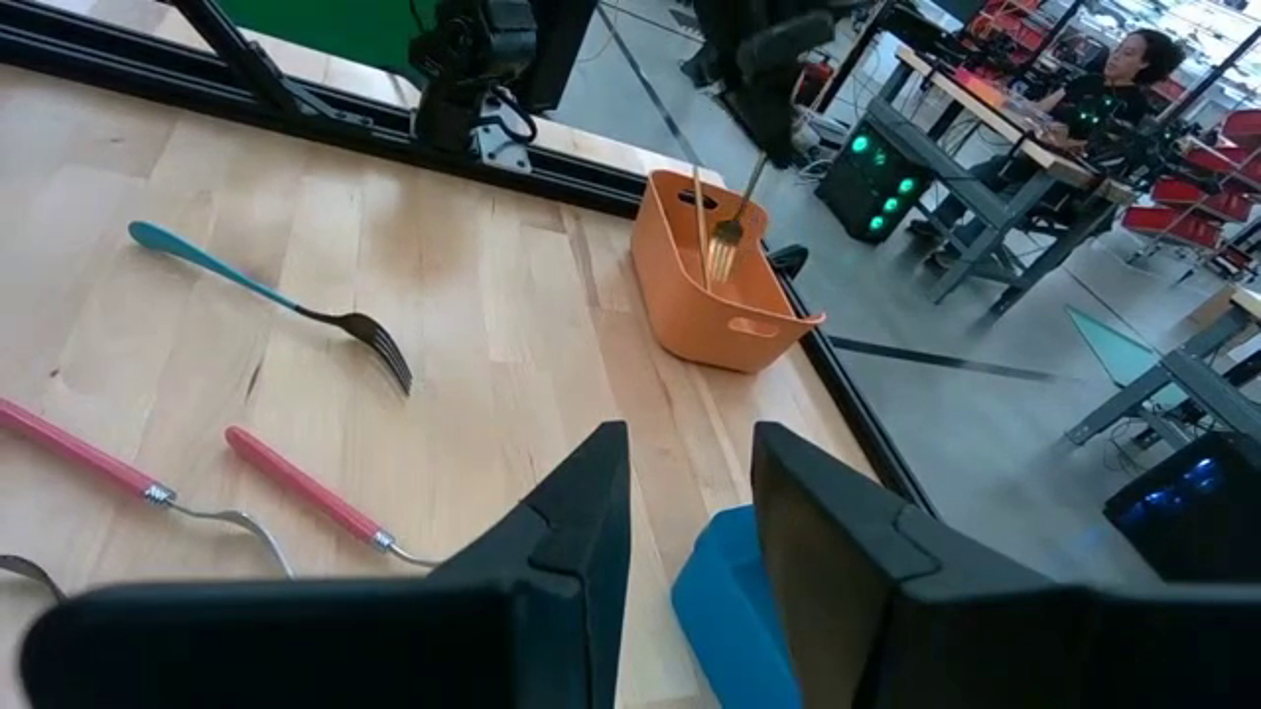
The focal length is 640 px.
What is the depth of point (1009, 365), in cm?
317.4
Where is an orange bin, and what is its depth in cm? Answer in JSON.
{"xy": [730, 325], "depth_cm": 52.1}
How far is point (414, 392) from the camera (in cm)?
41.3
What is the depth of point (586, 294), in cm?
56.9
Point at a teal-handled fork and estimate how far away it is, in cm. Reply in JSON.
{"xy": [146, 233], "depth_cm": 39.7}
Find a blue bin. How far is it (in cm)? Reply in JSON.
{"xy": [724, 607], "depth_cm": 33.4}
